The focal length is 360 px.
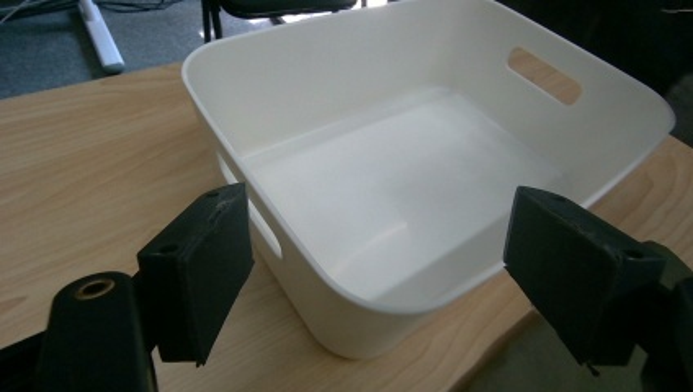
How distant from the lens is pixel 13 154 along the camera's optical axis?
0.26m

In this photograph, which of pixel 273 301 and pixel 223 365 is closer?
pixel 223 365

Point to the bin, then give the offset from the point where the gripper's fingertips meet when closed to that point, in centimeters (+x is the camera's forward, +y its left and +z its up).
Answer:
(327, 90), offset (18.0, 2.5, 9.5)

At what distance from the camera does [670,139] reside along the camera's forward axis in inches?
14.93

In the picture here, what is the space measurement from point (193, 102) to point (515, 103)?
0.28 m

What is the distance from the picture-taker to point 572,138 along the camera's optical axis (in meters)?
0.29

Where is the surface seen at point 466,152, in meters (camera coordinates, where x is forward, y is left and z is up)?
(0.321, -0.109, 0.040)

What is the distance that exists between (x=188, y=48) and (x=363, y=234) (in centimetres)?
148.0

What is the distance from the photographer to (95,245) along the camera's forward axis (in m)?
0.23

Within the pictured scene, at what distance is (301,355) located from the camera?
0.20 meters

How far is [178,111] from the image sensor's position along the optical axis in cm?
31.2

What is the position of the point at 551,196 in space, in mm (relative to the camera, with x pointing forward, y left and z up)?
(90, -52, 0)

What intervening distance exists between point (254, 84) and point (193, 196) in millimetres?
92

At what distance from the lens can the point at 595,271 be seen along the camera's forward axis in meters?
0.07

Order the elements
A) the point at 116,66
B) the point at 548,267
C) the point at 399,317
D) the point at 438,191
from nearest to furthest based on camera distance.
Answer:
the point at 548,267 < the point at 399,317 < the point at 438,191 < the point at 116,66

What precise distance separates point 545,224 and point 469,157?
0.804 feet

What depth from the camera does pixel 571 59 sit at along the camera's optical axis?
0.28 metres

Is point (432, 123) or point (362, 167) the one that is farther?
point (432, 123)
